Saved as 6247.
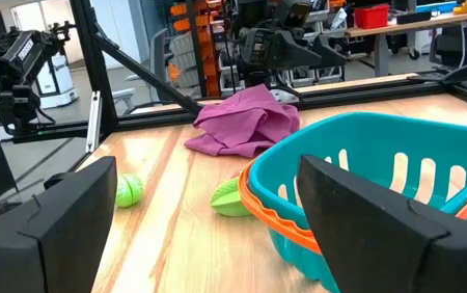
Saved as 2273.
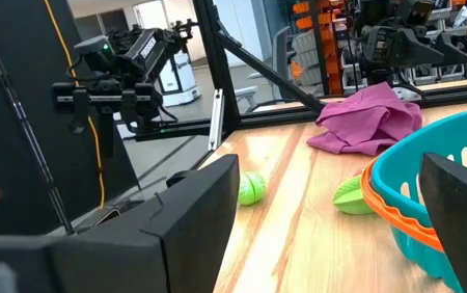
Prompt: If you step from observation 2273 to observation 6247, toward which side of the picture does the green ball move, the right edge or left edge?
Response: left edge

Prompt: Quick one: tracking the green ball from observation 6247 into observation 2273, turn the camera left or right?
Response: right

